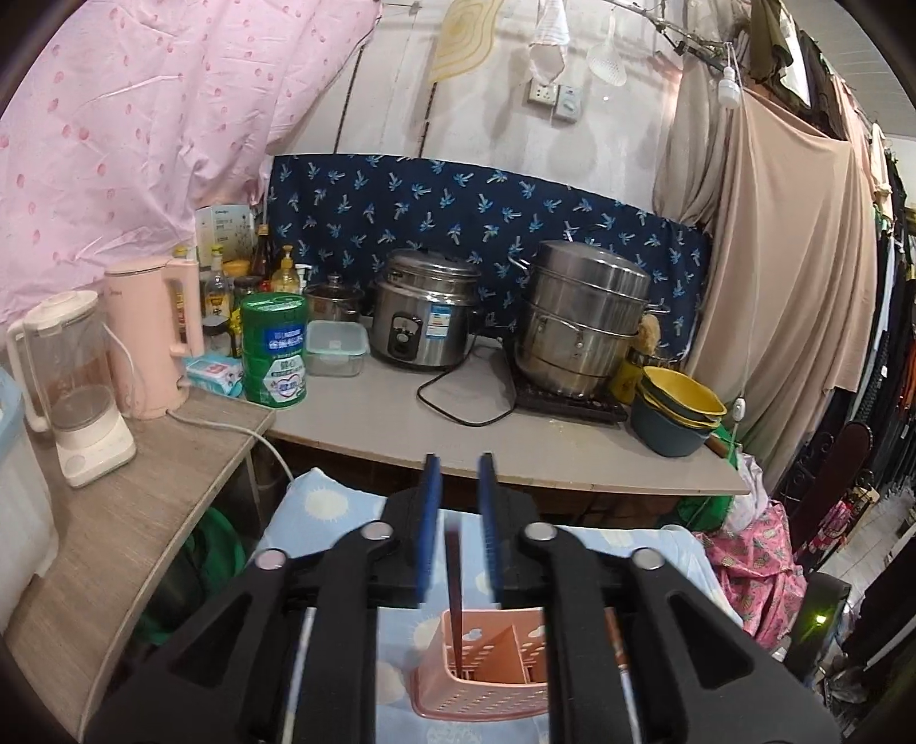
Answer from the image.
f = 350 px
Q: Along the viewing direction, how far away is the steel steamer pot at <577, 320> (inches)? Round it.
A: 27 inches
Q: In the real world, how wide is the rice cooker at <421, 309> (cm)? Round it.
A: 22 centimeters
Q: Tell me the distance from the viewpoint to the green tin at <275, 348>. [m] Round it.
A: 0.52 meters
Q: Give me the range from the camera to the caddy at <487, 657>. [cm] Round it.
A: 23 centimeters
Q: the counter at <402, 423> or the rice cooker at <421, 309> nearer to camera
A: the counter
